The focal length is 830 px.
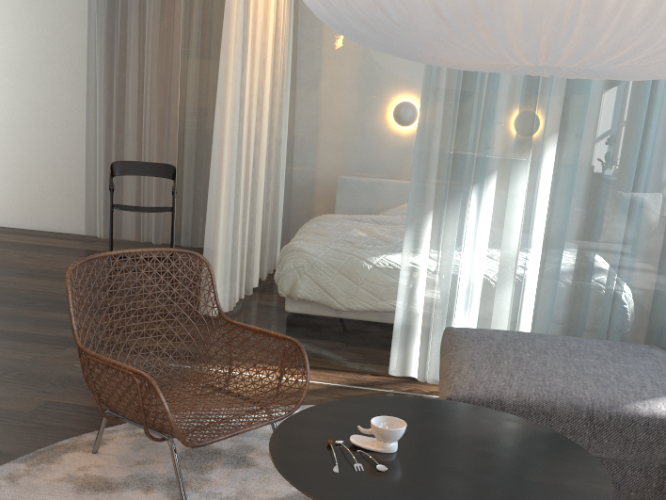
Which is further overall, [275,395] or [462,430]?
[275,395]

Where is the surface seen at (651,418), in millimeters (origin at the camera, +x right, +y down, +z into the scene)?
(1029, 544, 2667)

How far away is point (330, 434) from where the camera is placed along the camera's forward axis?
84.1 inches

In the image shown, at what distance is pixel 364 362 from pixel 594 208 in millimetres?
1251

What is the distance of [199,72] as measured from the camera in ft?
12.6

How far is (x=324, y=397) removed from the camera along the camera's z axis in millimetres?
3783

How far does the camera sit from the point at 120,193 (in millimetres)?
7043

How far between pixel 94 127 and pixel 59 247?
1.04 metres

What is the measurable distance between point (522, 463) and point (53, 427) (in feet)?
6.39

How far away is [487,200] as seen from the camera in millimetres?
3745

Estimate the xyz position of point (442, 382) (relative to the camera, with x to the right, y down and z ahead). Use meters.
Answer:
(0.39, 0.47, 2.94)

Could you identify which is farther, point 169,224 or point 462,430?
point 169,224

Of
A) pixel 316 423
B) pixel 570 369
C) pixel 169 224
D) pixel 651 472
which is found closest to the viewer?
pixel 316 423

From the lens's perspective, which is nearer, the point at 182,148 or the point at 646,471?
the point at 646,471

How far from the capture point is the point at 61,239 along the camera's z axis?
7204mm

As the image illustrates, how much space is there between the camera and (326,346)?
3950 millimetres

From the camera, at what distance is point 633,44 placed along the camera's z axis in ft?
6.51

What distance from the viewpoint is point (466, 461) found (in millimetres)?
2033

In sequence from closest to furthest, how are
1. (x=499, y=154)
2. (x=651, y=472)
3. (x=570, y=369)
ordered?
(x=651, y=472), (x=570, y=369), (x=499, y=154)

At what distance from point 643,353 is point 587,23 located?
1.82 metres

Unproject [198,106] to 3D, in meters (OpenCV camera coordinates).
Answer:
(-0.61, -0.65, 3.85)

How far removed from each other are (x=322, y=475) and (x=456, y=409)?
2.12 ft

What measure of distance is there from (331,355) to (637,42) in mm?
2319
